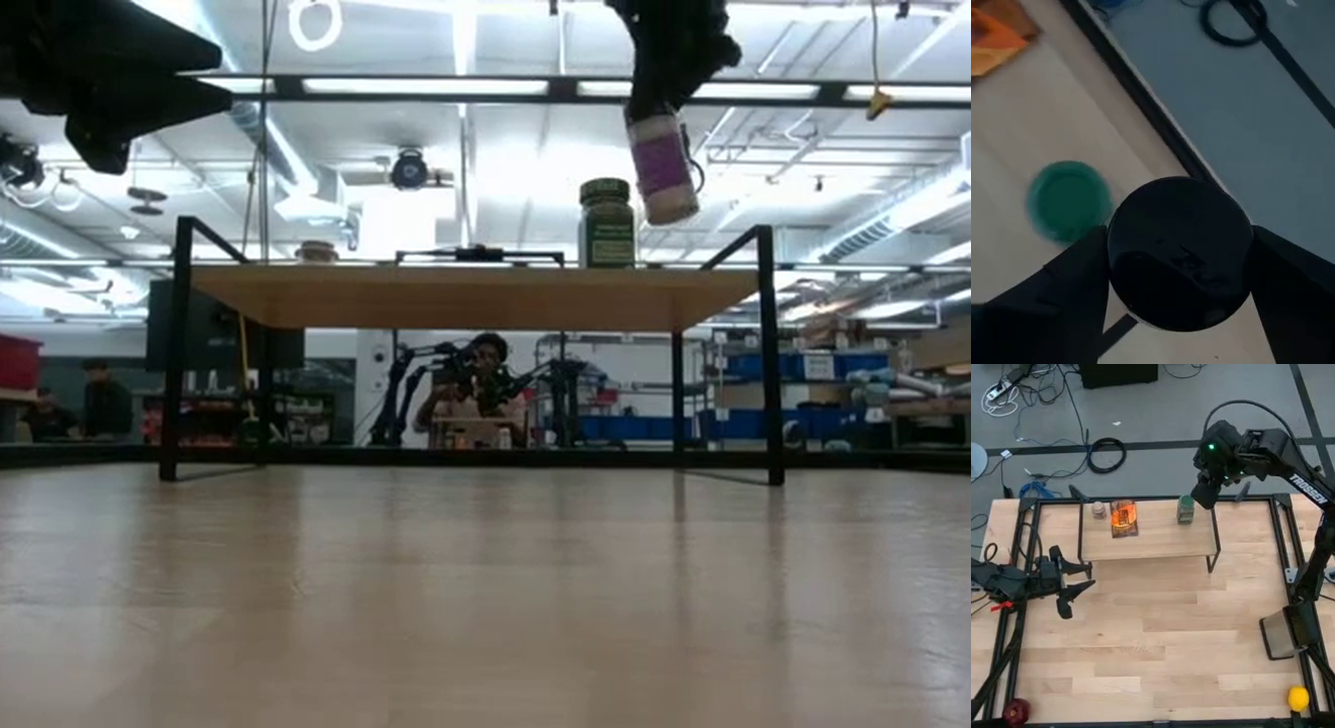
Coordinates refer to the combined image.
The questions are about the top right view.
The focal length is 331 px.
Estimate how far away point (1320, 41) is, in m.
1.514
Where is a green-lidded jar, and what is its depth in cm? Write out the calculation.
Pixel: (1069, 200)
Edges: (1032, 219), (1104, 181)
Size in the image = sqrt((1104 - 1032)**2 + (219 - 181)**2) = 81 px
True size ~ 4.5 cm
Depth = focal length * true size / size in the image = 331 * 4.5 / 81 = 18.4 cm
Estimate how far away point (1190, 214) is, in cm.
9.8
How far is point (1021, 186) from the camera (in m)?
0.275
